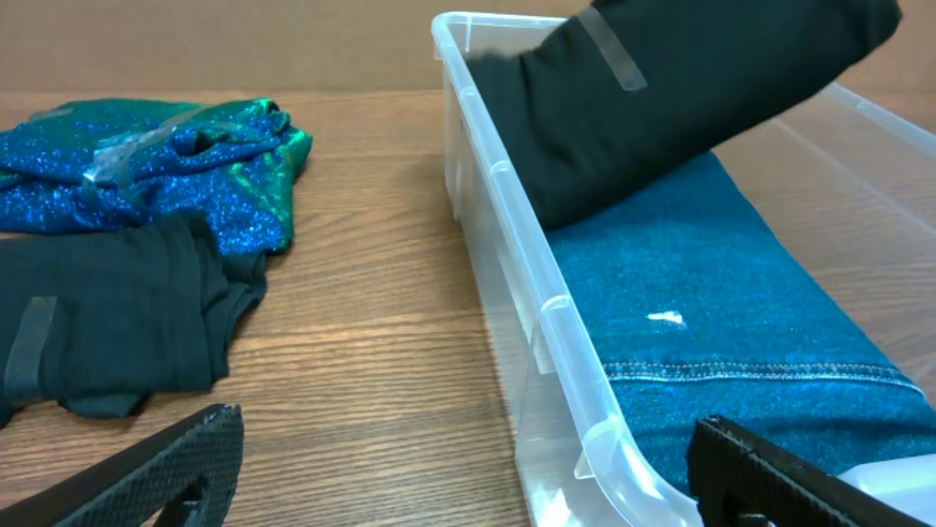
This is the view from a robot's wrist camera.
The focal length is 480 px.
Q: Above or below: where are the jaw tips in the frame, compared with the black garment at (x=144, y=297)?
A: below
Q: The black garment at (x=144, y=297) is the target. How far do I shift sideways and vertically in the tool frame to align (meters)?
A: left by 0.179 m, down by 0.058 m
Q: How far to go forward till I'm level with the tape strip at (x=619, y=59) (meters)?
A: 0.229 m
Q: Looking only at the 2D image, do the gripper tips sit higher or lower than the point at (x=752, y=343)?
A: lower
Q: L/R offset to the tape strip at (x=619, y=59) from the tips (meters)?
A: right by 0.087 m
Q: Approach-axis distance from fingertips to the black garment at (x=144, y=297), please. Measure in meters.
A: 0.153 m
